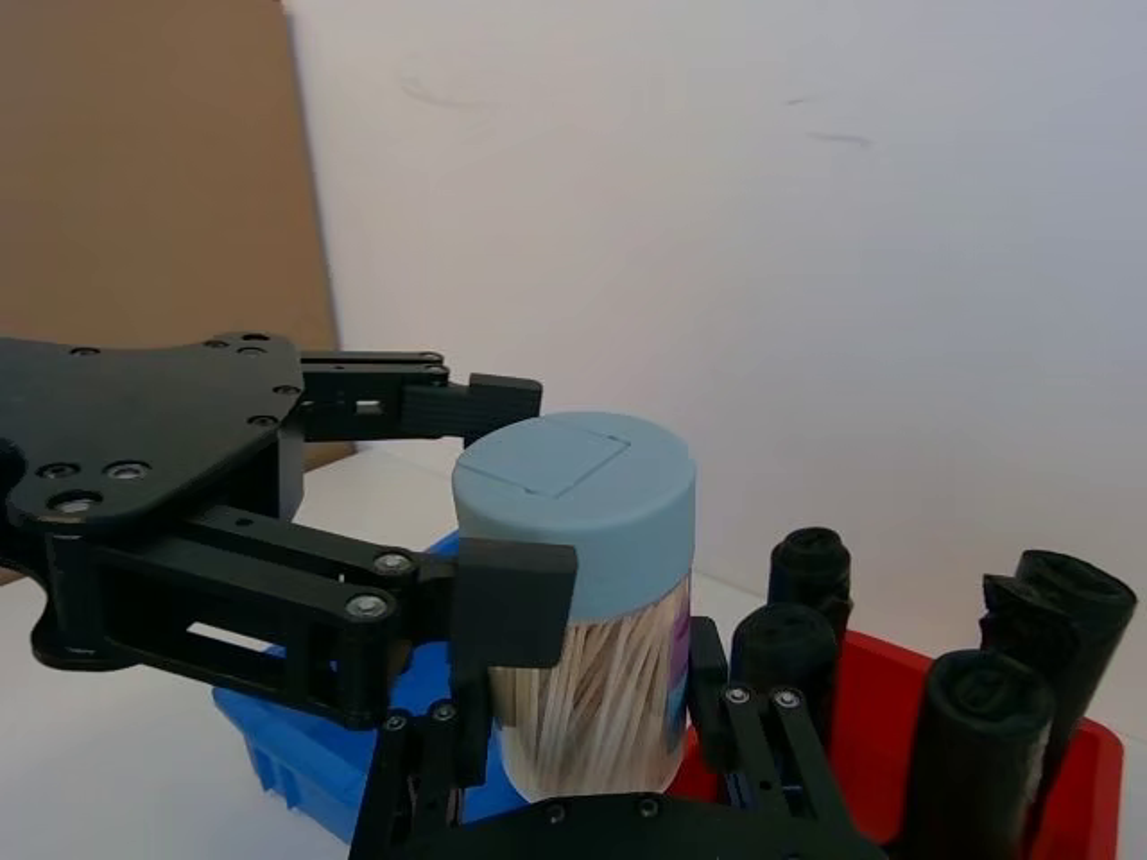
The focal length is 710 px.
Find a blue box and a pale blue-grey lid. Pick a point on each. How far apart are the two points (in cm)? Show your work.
Blue box: pixel (309, 760), depth: about 35.7 cm
Pale blue-grey lid: pixel (599, 482), depth: about 12.7 cm
Difference in the image plane: about 21.1 cm
Depth difference = 35.7 - 12.7 = 23.0 cm
Total distance = sqrt(difference in the image plane^2 + depth difference^2) = sqrt(21.1^2 + 23.0^2) = 31.2 cm
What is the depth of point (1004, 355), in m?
0.40
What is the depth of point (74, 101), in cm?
57.2
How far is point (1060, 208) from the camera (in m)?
0.36
